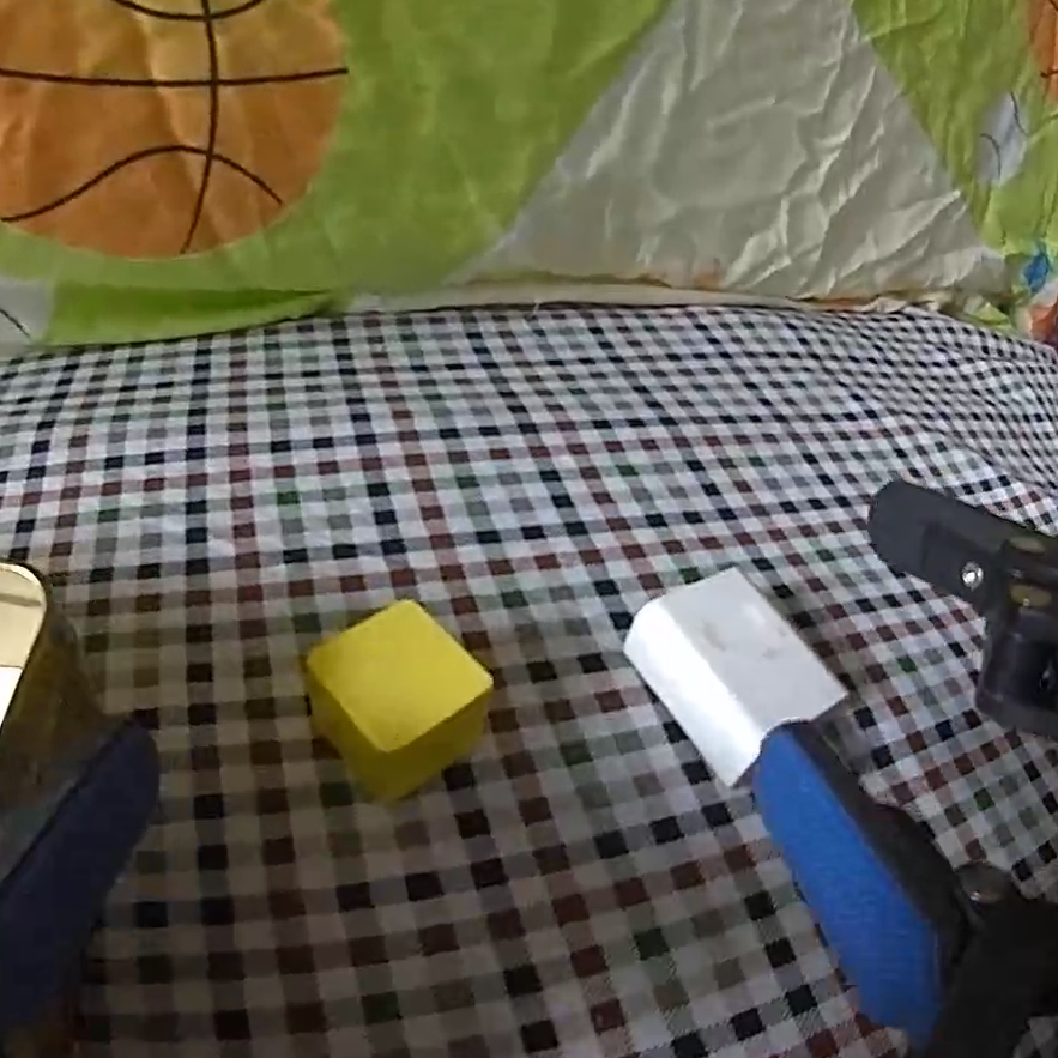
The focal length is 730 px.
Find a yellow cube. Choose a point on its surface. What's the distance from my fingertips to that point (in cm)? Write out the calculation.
Where the fingertips would meet: at (451, 710), depth ≈ 13.1 cm
Yellow cube: at (398, 693), depth ≈ 14.3 cm
Ahead = object depth − fingertip depth = 14.3 − 13.1 = 1.2 cm
Right of the fingertips ≈ -1.1 cm
Down from the fingertips ≈ 0.0 cm
Straight-line distance = √(ahead² + right² + down²) = √(1.2² + (-1.1)² + 0.0²) = 1.6 cm
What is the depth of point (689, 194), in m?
0.29
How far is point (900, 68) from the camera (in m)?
0.27
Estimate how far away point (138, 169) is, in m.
0.20
